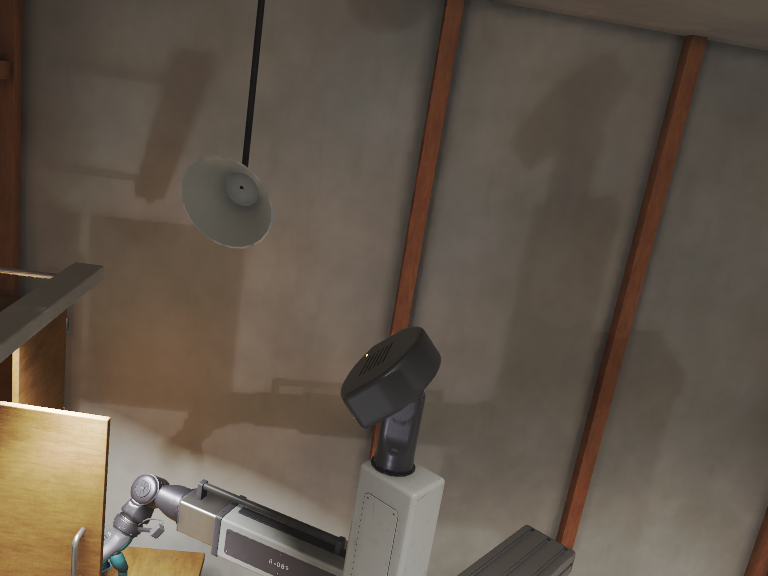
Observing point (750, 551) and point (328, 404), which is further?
point (750, 551)

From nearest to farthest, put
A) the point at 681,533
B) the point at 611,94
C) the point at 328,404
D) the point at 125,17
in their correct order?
1. the point at 125,17
2. the point at 611,94
3. the point at 328,404
4. the point at 681,533

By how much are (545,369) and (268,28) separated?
1.143 m

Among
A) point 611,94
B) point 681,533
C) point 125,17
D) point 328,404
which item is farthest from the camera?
point 681,533

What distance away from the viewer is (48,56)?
5.249ft

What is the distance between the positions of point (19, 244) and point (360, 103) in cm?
91.8

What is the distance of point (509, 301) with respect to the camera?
1847mm

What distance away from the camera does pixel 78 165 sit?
1672 mm

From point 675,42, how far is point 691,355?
84.2 cm

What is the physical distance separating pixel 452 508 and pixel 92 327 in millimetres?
1125

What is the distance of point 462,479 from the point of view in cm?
198.8

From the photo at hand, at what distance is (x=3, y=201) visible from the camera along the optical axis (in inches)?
64.54

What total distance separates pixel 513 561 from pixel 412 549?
30.6 cm

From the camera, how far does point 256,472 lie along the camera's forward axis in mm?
1935

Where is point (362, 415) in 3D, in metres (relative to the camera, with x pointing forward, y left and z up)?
(0.920, 0.029, -0.171)

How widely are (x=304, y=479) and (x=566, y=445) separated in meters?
0.758

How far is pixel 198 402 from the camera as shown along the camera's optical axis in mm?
1865

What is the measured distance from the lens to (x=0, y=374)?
66.72 inches

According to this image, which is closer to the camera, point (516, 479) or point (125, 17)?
point (125, 17)

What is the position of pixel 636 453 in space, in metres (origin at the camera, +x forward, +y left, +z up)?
(2.005, -0.737, -0.483)

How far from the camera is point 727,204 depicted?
1.815 meters

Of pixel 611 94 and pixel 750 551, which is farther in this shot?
pixel 750 551

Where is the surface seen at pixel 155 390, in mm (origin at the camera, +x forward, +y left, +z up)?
(1846, 614, -275)
